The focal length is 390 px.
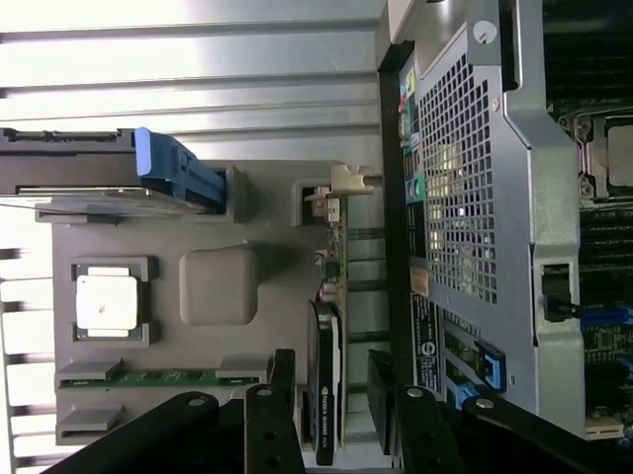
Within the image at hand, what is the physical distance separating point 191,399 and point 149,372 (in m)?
0.214

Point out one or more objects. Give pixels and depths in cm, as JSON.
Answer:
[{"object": "gpu", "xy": [325, 327], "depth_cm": 22.0}, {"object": "case wall", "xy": [466, 197], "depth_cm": 18.3}]

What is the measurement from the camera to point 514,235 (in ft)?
0.463

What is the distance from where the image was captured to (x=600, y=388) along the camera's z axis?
0.288 m

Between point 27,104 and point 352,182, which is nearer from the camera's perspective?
point 352,182

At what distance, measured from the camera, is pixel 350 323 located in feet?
0.983

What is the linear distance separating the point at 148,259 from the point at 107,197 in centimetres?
14.1

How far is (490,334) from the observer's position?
0.540 ft

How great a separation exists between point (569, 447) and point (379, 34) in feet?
0.904

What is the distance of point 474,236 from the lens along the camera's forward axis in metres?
0.177

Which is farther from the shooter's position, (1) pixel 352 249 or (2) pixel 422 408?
(1) pixel 352 249

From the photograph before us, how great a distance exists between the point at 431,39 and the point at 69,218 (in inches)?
9.74

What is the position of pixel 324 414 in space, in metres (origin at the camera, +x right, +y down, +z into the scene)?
(0.005, 0.099, 0.221)

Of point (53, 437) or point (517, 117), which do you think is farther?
point (53, 437)

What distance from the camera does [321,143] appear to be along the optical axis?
29.6cm

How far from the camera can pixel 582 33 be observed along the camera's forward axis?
27.9cm

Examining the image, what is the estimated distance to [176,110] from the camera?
0.963 ft

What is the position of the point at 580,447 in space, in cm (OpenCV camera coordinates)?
(5.4, 4.2, 7.9)
